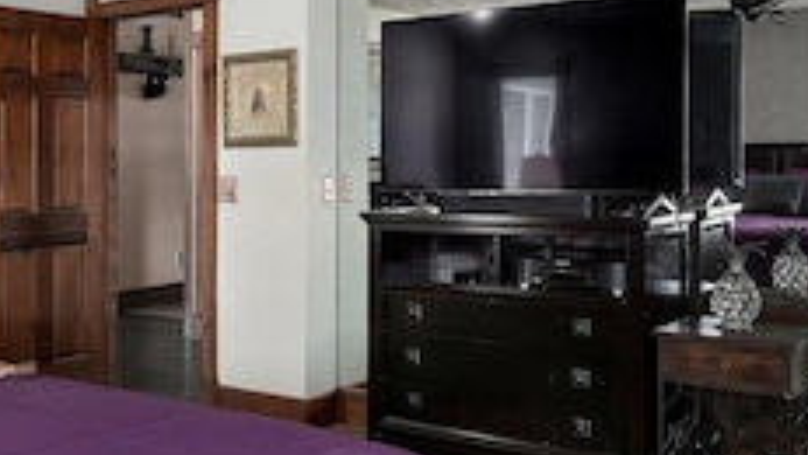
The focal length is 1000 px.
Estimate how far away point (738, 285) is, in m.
3.367
